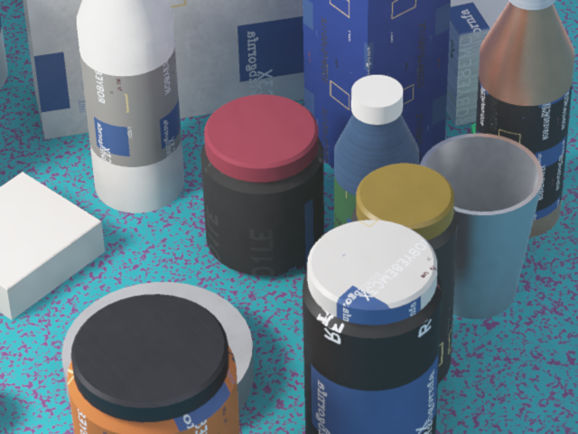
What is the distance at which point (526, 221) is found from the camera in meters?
1.226

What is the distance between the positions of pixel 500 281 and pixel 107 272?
0.829ft

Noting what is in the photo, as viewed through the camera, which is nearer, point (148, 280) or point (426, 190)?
point (426, 190)

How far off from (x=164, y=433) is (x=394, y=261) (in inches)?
6.08

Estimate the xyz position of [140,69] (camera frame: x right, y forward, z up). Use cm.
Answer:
(-9.2, 127.8, 9.2)

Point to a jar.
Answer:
(263, 184)

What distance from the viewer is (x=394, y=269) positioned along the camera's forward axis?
1.096 meters

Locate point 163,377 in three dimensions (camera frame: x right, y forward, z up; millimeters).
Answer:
(-65, 1059, -82)

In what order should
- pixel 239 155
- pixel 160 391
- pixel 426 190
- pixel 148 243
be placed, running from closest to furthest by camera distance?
1. pixel 160 391
2. pixel 426 190
3. pixel 239 155
4. pixel 148 243

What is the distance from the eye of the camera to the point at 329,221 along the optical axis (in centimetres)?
134.7

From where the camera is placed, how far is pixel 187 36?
4.532ft

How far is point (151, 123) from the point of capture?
51.56 inches

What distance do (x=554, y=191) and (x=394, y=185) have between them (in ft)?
0.622

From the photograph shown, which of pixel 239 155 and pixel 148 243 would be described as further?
pixel 148 243

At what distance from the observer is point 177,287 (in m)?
1.270

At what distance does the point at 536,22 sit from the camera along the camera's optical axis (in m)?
1.232

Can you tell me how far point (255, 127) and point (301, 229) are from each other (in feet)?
0.232

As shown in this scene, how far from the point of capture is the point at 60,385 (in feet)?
4.083
